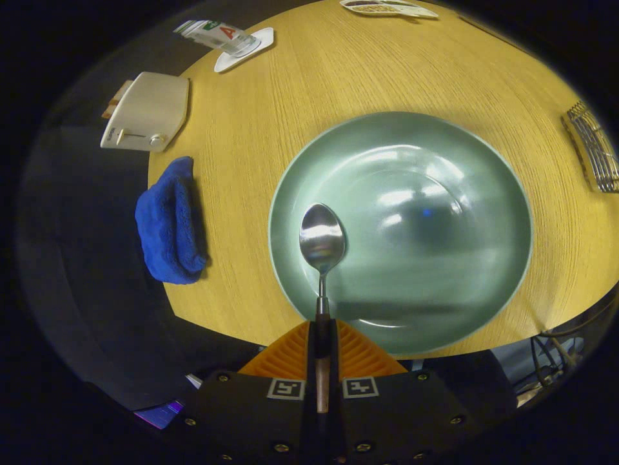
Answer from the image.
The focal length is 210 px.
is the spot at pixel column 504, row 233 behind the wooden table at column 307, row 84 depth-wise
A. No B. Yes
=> A
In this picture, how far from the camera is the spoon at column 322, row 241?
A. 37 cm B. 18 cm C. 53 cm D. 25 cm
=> B
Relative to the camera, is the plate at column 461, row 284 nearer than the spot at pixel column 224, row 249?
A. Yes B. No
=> A
